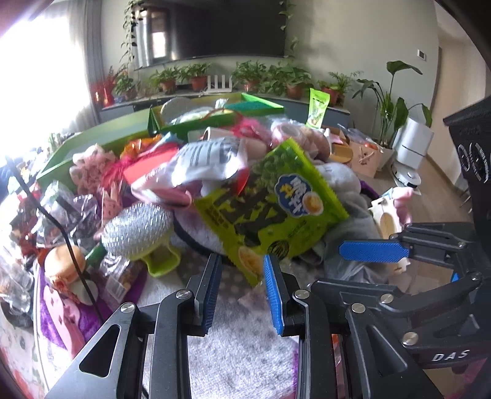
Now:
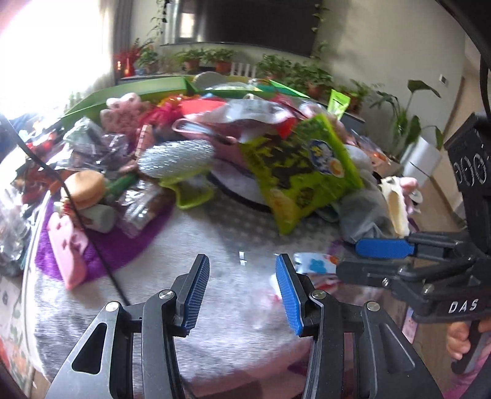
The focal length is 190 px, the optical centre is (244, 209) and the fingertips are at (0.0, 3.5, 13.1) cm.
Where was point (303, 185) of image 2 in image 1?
[273, 239]
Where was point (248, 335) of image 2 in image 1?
[230, 394]
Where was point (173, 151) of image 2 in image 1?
[130, 226]
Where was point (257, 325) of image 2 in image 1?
[237, 386]
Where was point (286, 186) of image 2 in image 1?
[255, 243]
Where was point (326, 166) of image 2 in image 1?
[301, 206]
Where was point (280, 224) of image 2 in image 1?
[254, 284]
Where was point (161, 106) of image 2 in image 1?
[122, 158]
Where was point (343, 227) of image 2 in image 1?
[327, 270]
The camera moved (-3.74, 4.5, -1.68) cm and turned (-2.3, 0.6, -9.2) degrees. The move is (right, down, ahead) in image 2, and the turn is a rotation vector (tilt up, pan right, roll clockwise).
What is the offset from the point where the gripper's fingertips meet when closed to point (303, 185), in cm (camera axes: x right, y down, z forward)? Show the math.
Match in image 1: (273, 239)
Lens distortion: small
With the camera's turn undone = (273, 239) rotated by (2.3, -0.6, 9.2) degrees = (266, 235)
Shift in y = 235 - 185 = 50 px
Pixels from centre = 235 - 209 = 26 px
Depth = (focal length * move down - pixels from centre * move ahead) / shift = (190 * 4.5 - 26 * (-1.68)) / 50 = (855 - (-43.68)) / 50 = 898.68 / 50 = 18.0 cm
Right of the camera ~ 5.8 cm
Down from the camera ~ -2.4 cm
Offset = (right, down, depth) - fingertips = (5.8, -2.4, 18.0) - (0.0, 3.5, 13.1) = (5.8, -5.9, 4.9) cm
Between the fingers? no
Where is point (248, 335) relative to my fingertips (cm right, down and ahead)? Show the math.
Match in image 1: (230, 394)
Lens distortion: too large to triangulate
Estimated depth ~ 11.6 cm
Right of the camera ~ 0.3 cm
Down from the camera ~ 9.1 cm
Offset = (right, down, depth) - fingertips = (0.3, 9.1, 11.6) - (0.0, 3.5, 13.1) = (0.3, 5.6, -1.5) cm
Between the fingers? no
